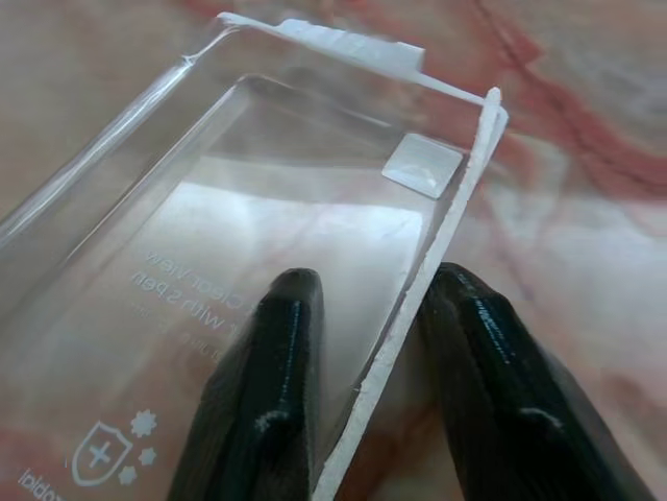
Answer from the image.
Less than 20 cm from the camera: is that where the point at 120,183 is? yep
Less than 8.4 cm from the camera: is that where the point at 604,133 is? nope
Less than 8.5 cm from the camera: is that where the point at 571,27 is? nope
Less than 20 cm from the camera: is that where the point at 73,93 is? yep
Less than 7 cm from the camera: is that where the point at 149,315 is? nope
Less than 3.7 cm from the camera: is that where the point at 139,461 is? nope
